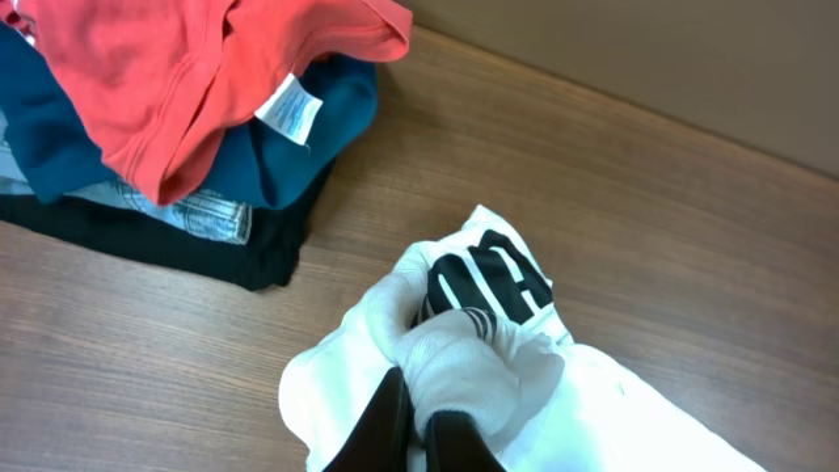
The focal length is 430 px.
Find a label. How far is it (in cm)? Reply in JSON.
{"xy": [290, 109], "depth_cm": 27.6}
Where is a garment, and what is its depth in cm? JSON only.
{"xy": [171, 74], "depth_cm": 25.3}
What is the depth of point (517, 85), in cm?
44.7
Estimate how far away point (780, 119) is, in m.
0.438
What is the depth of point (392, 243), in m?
0.387
